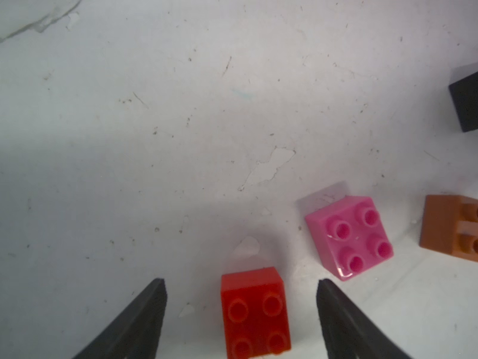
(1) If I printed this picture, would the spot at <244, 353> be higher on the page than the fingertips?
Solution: No.
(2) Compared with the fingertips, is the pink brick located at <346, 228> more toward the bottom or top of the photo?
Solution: The pink brick located at <346, 228> is closer to the top edge than the fingertips.
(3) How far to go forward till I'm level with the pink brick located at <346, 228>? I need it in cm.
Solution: Close to 1.6 centimetres.
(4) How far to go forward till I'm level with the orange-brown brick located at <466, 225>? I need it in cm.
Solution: Close to 2.3 centimetres.
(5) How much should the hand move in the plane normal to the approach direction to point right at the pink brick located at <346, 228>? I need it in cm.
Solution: To center the pink brick located at <346, 228> on the tool axis, the gripper moves 5.2 centimetres to the right and 2.1 centimetres up.
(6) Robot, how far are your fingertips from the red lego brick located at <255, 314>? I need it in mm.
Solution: The red lego brick located at <255, 314> is 12 millimetres away.
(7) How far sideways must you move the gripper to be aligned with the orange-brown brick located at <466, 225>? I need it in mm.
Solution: I'd say 119 millimetres to the right.
